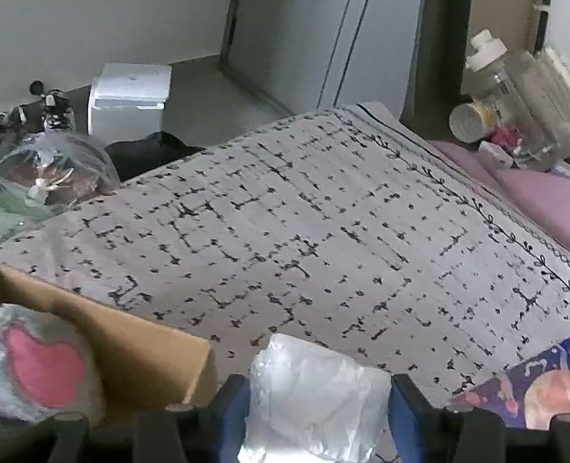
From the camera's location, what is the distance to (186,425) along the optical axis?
3.85 inches

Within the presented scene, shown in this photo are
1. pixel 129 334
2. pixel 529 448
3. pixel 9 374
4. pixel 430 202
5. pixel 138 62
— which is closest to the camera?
pixel 529 448

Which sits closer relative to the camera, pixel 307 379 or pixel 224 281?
pixel 307 379

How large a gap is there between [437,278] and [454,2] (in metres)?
0.440

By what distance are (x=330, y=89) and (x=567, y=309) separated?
1045mm

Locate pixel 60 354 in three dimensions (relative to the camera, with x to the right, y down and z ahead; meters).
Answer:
(-0.128, 0.067, 0.262)

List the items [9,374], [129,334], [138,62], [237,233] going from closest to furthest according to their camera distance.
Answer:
[9,374], [129,334], [237,233], [138,62]

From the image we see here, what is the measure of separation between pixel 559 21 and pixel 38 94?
1277mm

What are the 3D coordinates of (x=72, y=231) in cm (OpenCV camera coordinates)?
(-18.7, -0.2, 41.9)

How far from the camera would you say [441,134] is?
0.746 metres

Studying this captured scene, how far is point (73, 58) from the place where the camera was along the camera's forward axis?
49.81 inches

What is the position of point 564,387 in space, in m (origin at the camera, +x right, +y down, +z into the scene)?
(0.106, 0.059, 0.166)

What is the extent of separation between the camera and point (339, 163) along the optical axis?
55.3 centimetres

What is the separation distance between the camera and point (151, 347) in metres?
0.278

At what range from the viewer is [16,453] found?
3.00 inches

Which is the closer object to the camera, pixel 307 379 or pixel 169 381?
pixel 307 379

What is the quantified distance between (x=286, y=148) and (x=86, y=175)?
667 mm

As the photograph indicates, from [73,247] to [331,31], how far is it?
1087 mm

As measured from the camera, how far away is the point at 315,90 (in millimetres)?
1410

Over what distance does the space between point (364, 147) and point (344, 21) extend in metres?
0.805

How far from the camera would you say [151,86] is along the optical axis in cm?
126.0

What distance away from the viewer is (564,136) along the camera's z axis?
0.668m

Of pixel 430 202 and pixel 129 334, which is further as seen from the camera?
pixel 430 202
